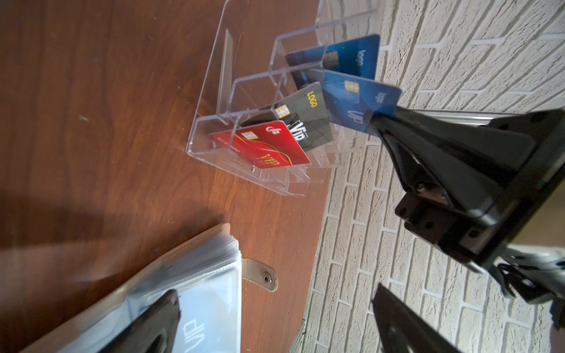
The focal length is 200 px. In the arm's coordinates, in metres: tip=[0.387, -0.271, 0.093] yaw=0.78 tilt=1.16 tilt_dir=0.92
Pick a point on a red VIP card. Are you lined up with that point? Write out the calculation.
Red VIP card: at (263, 143)
Where the gripper would land if lowered straight down: (189, 259)
Offset right in the picture ≈ 0.063 m
Offset up in the picture ≈ 0.055 m
Picture right, in the arm's axes = (cos(yaw), sin(yaw)) = (cos(0.78), sin(0.78)) = (0.711, 0.703)
Picture up, in the arm's axes = (-sin(yaw), cos(yaw)) = (-0.703, 0.711)
Move = offset right × picture right + offset up × picture up = 0.063 × (0.711, 0.703) + 0.055 × (-0.703, 0.711) = (0.006, 0.083) m
Goal = tip + move = (0.387, -0.271) + (0.006, 0.083) = (0.393, -0.188) m
Length of the move = √(0.006² + 0.083²) = 0.083 m
Lined up (within 0.02 m)? 0.083 ≥ 0.02, so no
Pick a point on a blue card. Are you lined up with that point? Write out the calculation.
Blue card: at (356, 96)
Where the gripper would land if lowered straight down: (189, 259)
Offset right in the picture ≈ 0.082 m
Offset up in the picture ≈ 0.086 m
Picture right, in the arm's axes = (cos(yaw), sin(yaw)) = (cos(0.78), sin(0.78)) = (0.711, 0.703)
Picture up, in the arm's axes = (-sin(yaw), cos(yaw)) = (-0.703, 0.711)
Move = offset right × picture right + offset up × picture up = 0.082 × (0.711, 0.703) + 0.086 × (-0.703, 0.711) = (-0.002, 0.119) m
Goal = tip + move = (0.387, -0.271) + (-0.002, 0.119) = (0.385, -0.152) m
Length of the move = √((-0.002)² + 0.119²) = 0.119 m
Lined up (within 0.02 m)? 0.119 ≥ 0.02, so no
